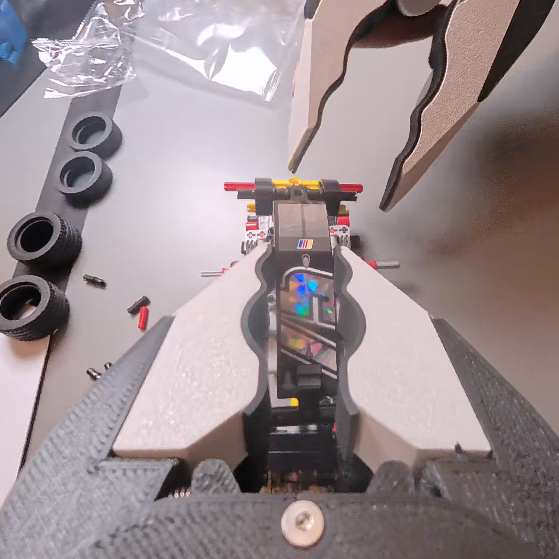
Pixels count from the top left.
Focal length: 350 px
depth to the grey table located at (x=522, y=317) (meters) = 0.219
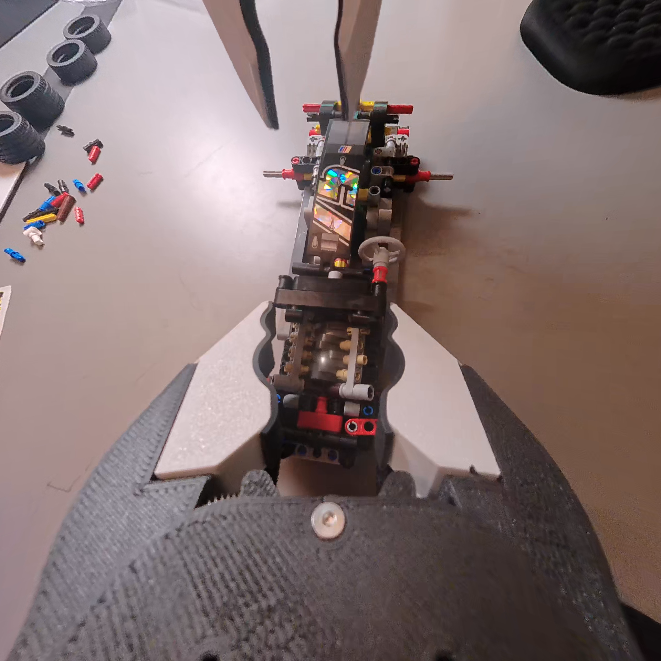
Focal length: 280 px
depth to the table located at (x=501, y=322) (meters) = 0.173
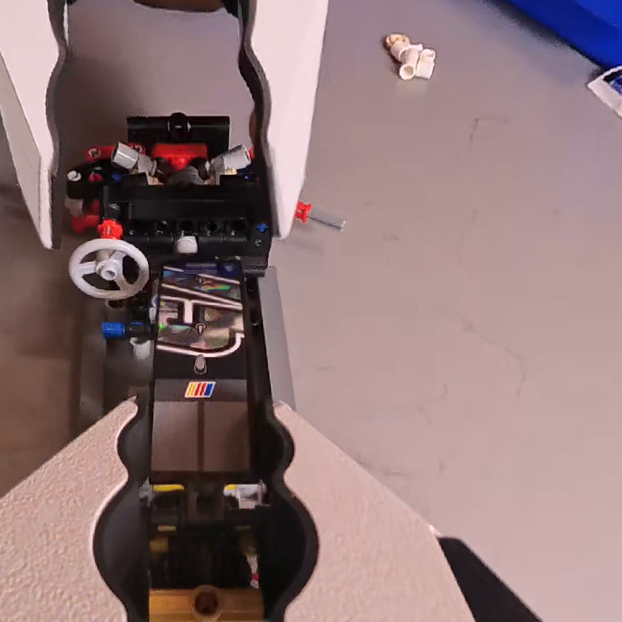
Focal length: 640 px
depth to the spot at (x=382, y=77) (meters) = 0.380
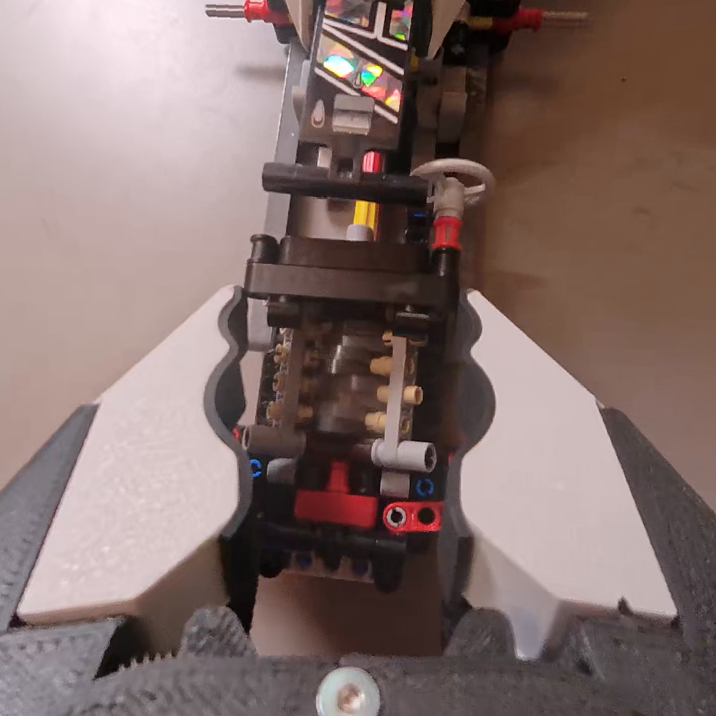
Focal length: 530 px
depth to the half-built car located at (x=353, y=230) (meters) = 0.145
